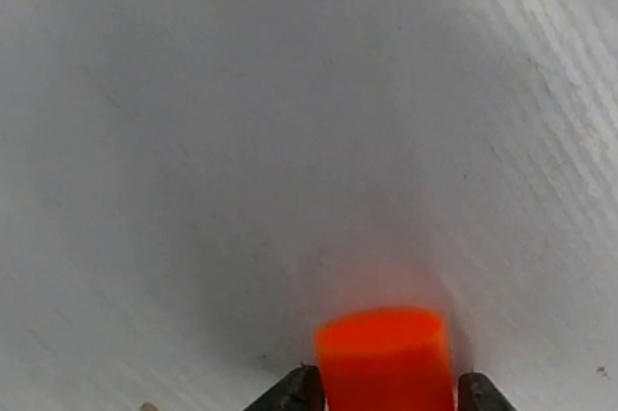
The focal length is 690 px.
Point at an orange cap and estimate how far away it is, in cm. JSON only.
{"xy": [383, 359], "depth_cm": 13.1}
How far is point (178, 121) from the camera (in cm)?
12.2
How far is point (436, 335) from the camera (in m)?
0.14
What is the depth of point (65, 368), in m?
0.15
